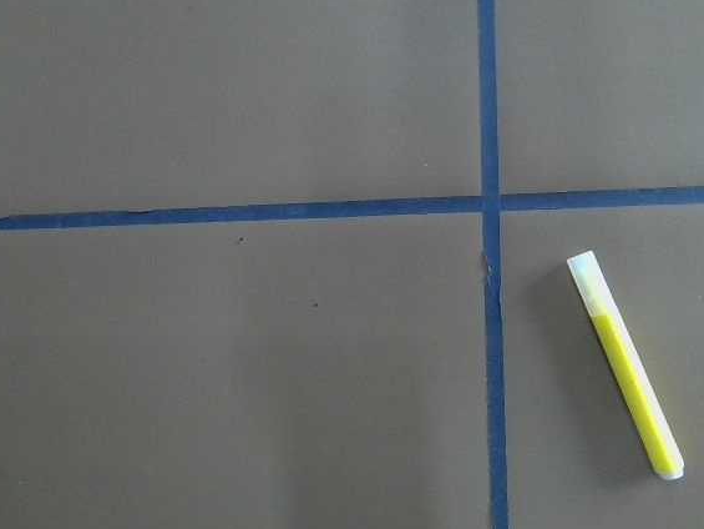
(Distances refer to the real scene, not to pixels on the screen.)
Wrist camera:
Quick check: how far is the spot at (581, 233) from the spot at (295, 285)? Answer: 6.9 inches
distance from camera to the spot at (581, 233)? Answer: 13.2 inches
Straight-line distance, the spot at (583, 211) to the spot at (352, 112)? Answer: 6.0 inches
